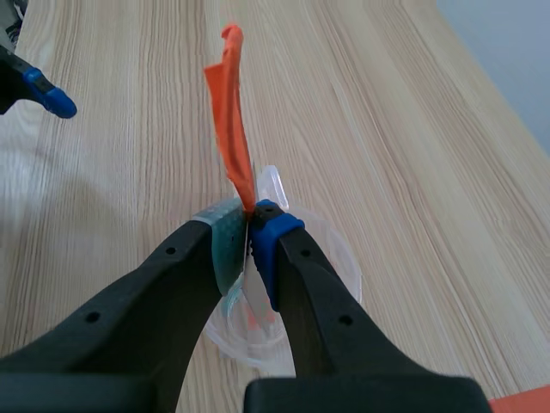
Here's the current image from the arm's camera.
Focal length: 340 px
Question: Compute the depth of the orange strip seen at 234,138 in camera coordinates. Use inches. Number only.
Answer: 4.1

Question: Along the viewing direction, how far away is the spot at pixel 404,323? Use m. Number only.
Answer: 0.274

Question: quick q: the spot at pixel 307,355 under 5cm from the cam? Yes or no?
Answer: no

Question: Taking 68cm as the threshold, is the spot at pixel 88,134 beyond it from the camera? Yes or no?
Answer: no

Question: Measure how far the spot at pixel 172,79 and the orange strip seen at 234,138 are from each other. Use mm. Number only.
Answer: 309

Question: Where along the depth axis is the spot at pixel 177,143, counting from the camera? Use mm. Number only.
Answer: 328

